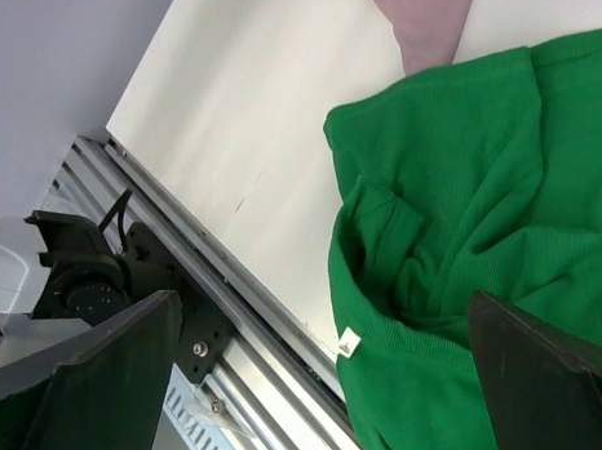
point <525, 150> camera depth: 32.7 cm
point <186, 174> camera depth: 55.7 cm
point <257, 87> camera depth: 51.9 cm
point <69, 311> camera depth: 40.1 cm
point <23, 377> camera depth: 8.7 cm
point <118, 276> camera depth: 41.7 cm
